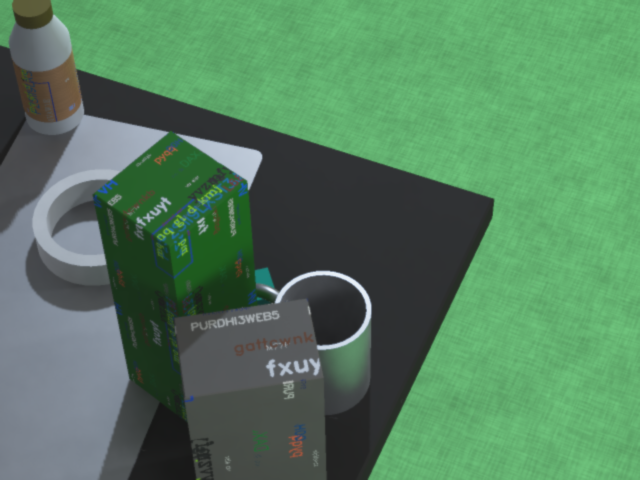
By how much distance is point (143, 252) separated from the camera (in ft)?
3.225

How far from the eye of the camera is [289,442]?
3.270ft

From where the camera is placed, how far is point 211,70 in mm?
2271

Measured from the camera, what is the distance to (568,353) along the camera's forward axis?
6.392 feet

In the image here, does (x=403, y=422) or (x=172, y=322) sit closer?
(x=172, y=322)

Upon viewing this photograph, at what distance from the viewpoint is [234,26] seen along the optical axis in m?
2.329

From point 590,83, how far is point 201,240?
136.3cm

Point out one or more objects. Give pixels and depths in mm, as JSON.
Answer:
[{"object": "box", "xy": [173, 254], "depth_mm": 960}]

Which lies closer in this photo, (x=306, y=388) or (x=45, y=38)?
(x=306, y=388)

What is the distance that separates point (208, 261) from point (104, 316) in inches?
8.03

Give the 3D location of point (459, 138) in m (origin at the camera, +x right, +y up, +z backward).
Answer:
(0.194, 0.141, -2.179)

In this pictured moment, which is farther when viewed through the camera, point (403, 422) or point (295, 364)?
point (403, 422)

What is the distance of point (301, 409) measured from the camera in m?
0.970

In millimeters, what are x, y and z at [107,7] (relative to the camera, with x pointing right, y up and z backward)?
(-320, 350, -2360)

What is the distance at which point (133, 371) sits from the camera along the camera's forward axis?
44.30 inches

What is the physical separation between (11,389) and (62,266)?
0.344ft

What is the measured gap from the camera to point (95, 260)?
118.0 cm

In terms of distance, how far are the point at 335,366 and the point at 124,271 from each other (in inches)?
6.38
